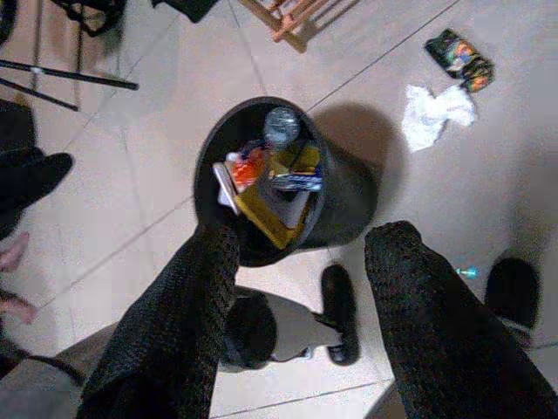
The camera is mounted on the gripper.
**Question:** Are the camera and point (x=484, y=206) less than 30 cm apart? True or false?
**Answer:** false

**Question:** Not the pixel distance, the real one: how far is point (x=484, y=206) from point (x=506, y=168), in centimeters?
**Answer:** The 3D distance between point (x=484, y=206) and point (x=506, y=168) comes to 6.8 cm.

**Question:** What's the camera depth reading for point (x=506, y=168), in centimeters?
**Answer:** The z-distance from the camera to point (x=506, y=168) is 55.9 cm.

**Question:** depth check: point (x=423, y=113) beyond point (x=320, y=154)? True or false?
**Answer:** true

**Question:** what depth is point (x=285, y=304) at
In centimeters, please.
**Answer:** The picture puts point (x=285, y=304) at a depth of 50.1 cm.

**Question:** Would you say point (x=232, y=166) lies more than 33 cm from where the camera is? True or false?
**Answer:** true

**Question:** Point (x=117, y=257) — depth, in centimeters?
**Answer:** Along the camera's viewing axis, point (x=117, y=257) is 115.3 cm out.

